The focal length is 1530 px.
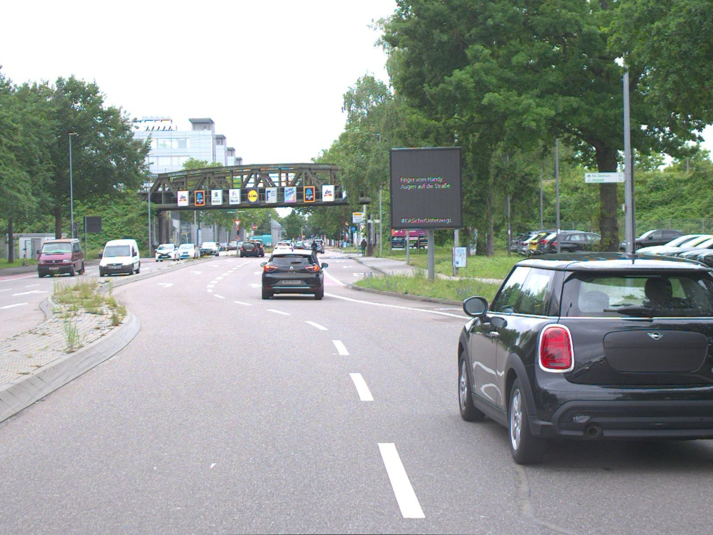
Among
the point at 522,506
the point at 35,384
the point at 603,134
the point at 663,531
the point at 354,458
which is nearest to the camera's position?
the point at 663,531

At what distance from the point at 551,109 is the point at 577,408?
3331 cm

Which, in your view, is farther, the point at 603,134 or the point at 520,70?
the point at 603,134

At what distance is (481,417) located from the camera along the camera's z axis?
13066 mm

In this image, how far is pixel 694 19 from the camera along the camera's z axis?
26157 millimetres

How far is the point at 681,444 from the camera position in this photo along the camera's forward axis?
9240 millimetres

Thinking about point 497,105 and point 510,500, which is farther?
point 497,105

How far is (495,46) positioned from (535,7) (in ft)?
8.38

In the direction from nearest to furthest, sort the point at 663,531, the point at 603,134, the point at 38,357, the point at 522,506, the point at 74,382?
the point at 663,531 < the point at 522,506 < the point at 74,382 < the point at 38,357 < the point at 603,134

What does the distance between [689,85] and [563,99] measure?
17.2 metres

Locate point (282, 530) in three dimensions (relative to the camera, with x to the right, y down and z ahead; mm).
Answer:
(-387, 1358, 7947)

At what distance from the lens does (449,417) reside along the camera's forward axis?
1307 centimetres

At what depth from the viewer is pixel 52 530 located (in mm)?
7902

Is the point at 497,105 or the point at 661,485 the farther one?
the point at 497,105

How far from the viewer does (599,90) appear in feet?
148

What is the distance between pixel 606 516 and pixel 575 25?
36.3 metres

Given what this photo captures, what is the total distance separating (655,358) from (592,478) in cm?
121

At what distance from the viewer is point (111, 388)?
50.3ft

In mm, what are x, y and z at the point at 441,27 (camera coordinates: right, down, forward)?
(2490, -6984, 44835)

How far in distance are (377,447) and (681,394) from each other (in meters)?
2.65

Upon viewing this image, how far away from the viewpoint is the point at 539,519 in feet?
28.8

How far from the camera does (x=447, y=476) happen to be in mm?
9881

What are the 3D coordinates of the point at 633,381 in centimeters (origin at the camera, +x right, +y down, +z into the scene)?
(168, 69, 930)
